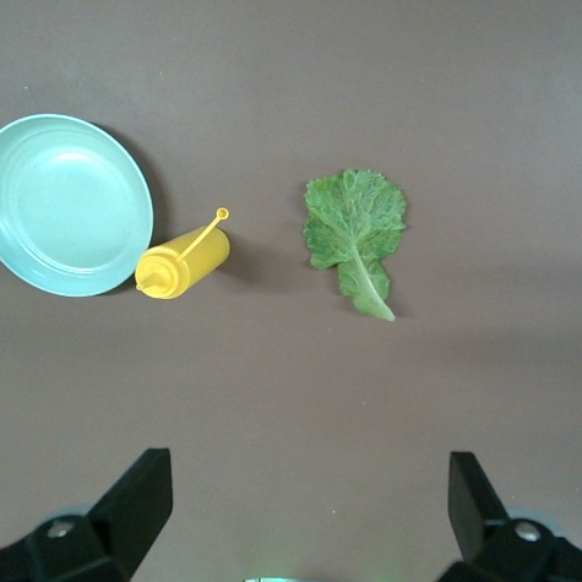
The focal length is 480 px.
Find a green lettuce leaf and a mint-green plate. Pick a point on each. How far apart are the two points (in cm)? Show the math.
Green lettuce leaf: at (355, 226), depth ≈ 51.7 cm
Mint-green plate: at (61, 196), depth ≈ 53.0 cm
Gap in the image plane ≈ 33.3 cm
Depth gap = 53.0 - 51.7 = 1.3 cm
Total distance = √(gap in the image plane² + depth gap²) = √(33.3² + 1.3²) = 33.3 cm
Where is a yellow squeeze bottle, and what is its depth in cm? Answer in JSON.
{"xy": [173, 266], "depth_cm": 40.0}
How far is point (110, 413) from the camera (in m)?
0.61
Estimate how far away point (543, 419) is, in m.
0.59
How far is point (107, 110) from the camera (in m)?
0.51
